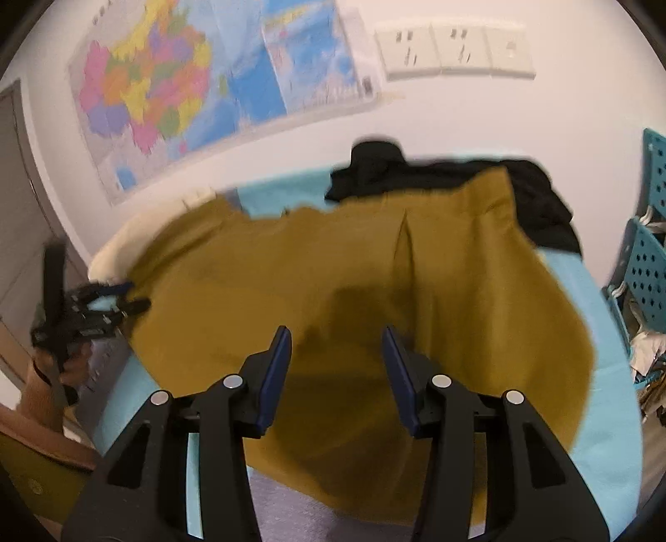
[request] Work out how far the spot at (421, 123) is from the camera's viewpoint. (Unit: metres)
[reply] About 0.339 m.
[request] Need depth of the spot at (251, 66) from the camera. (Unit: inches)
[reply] About 12.5 in.
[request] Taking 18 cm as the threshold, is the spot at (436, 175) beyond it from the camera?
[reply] Yes.
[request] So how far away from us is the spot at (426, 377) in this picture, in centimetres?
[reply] About 8.0 cm.
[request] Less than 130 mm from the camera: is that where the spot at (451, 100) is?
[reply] No.
